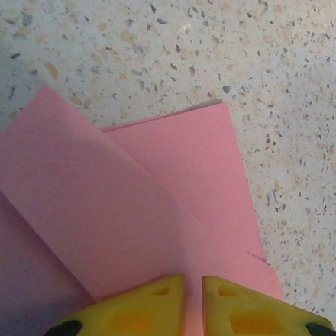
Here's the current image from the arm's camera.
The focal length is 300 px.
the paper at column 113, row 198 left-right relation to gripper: Left.
